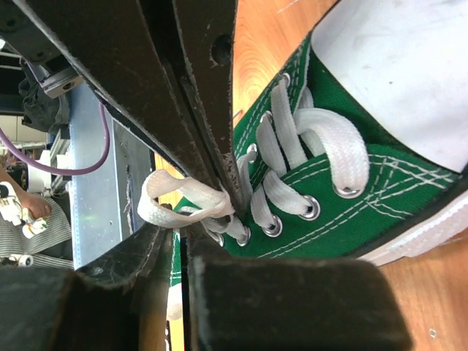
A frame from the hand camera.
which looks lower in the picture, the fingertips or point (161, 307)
Point (161, 307).

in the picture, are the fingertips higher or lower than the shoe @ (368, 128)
Lower.

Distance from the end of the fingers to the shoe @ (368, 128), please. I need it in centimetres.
8.7 centimetres.

